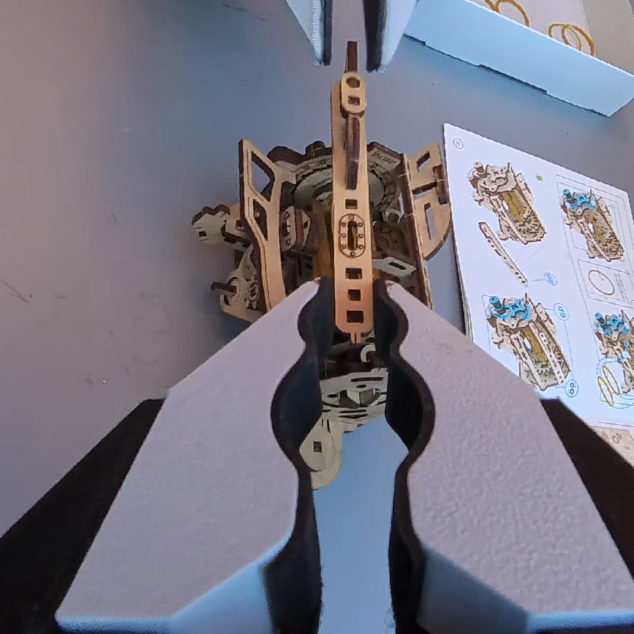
Prompt: Give the depth of the spot at x=503, y=197 relative to the camera. Use cm. Just the number.
Response: 31.3

Prompt: is the spot at x=491, y=234 behind the spot at x=203, y=478 depth-wise
Response: Yep.

Prompt: Given the spot at x=170, y=605 and the spot at x=476, y=251, return the one closer to the camera.
Response: spot at x=170, y=605

Prompt: Does the spot at x=83, y=34 sit beyond the 40 centimeters mark from the camera?
Response: Nope.

Prompt: Need depth of the spot at x=129, y=243 from the camera. Use cm. Just the number.
Response: 22.0

